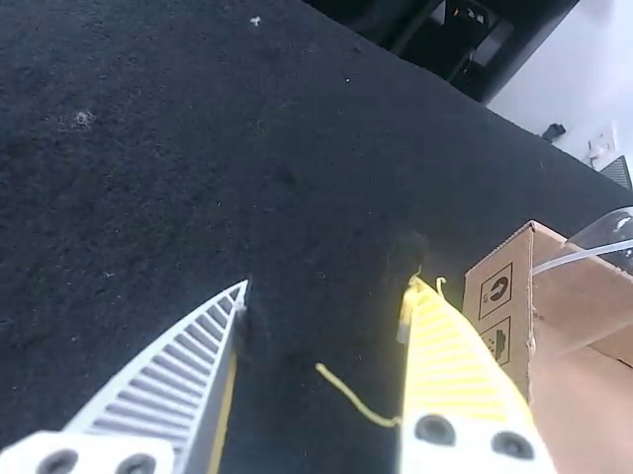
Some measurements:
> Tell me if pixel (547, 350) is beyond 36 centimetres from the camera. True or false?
False.
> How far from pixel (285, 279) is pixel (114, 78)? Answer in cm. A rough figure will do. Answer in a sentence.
Going straight from pixel (114, 78) to pixel (285, 279) covers 15 centimetres.
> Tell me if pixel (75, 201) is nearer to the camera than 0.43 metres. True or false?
True.
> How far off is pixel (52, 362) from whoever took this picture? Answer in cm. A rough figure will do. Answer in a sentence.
Seen from the camera, pixel (52, 362) lies at a depth of 16 centimetres.
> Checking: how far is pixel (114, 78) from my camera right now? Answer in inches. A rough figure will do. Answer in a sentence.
The camera is separated from pixel (114, 78) by 10 inches.
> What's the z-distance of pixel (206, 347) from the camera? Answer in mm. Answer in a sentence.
Seen from the camera, pixel (206, 347) lies at a depth of 104 millimetres.
